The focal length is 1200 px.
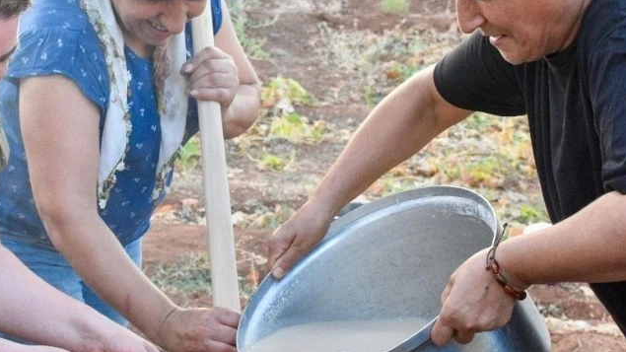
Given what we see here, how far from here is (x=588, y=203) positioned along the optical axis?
2095 mm

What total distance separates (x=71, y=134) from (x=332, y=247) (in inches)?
22.9

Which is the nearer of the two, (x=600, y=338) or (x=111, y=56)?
(x=111, y=56)

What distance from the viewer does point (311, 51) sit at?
9.37 meters

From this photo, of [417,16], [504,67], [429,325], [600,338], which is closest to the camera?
[429,325]

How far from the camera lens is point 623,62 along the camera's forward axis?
181cm

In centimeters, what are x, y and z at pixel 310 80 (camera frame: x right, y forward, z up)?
(-2, 858, 68)

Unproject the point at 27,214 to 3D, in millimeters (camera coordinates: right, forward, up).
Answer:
(-629, 2614, -86)

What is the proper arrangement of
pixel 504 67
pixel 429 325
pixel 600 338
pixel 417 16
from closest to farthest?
pixel 429 325
pixel 504 67
pixel 600 338
pixel 417 16

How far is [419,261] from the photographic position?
2.45 m

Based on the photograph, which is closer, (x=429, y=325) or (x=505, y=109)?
(x=429, y=325)

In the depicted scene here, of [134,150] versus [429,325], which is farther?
[134,150]

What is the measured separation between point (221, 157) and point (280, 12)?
25.0ft

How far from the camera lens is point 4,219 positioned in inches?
104

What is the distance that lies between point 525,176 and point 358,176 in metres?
3.95

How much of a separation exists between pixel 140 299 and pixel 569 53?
943mm

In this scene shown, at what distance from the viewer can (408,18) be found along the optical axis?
389 inches

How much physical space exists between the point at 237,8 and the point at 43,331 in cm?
792

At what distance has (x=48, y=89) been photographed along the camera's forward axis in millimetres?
2290

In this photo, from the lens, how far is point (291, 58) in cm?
916

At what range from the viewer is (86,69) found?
232 cm

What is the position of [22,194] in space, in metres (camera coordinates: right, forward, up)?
(-0.63, 2.59, -0.04)

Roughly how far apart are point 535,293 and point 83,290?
2558 mm
